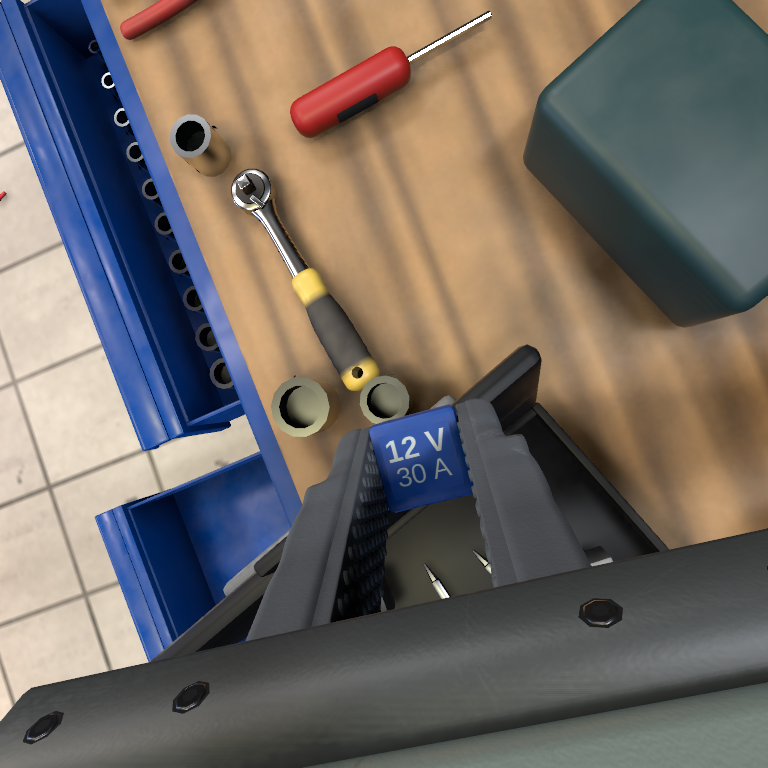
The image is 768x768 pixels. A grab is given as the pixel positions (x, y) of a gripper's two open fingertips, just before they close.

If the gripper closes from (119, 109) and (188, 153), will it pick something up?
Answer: No

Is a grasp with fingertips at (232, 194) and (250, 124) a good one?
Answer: No

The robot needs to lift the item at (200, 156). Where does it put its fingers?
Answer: [[185, 178], [230, 126]]

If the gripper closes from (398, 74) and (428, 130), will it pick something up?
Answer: No

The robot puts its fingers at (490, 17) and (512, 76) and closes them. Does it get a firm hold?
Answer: No

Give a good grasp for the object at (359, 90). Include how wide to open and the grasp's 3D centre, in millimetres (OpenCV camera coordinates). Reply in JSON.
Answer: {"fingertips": [[341, 56], [390, 130]], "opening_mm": 73, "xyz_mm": [-14, -230, 438]}

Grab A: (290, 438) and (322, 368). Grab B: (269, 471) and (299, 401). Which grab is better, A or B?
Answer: A

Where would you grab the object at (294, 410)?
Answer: [[307, 364], [314, 447]]

